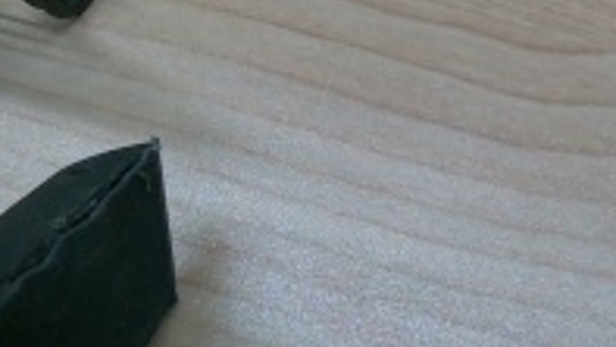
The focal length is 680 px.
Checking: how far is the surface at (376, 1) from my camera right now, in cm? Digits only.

11.9

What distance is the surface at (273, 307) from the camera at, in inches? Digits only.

3.9

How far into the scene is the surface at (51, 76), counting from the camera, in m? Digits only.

0.122

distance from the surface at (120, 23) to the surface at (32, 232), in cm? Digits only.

6.5

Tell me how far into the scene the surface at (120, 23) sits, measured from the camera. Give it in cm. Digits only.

12.5

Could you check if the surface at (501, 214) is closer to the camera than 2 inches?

no

